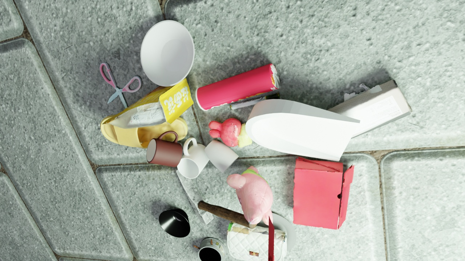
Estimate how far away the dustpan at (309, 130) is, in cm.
85.3
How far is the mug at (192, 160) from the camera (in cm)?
102.5
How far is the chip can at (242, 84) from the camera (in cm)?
88.8
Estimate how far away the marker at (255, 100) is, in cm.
91.8
